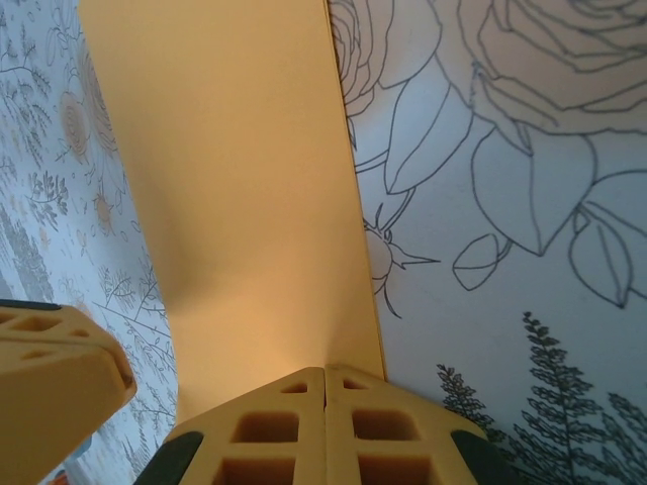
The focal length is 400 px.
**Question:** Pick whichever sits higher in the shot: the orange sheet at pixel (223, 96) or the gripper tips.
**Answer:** the orange sheet at pixel (223, 96)

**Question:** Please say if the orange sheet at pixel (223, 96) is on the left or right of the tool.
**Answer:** left

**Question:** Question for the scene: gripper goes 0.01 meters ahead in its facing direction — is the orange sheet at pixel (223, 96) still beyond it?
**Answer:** yes

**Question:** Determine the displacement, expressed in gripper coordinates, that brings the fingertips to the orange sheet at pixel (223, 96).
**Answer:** 0.023 meters to the left, then 0.062 meters up, then 0.027 meters forward

